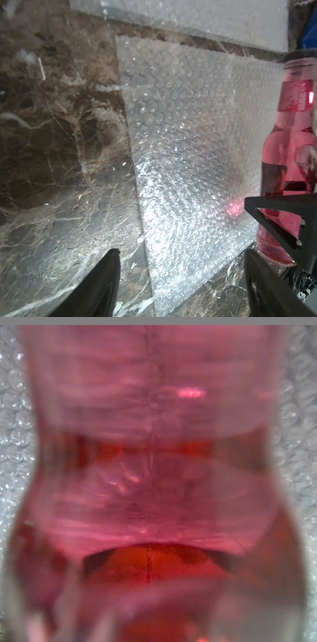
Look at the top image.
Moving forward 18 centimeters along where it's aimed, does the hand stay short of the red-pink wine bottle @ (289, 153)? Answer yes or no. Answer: No
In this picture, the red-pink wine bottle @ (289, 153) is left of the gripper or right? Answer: right
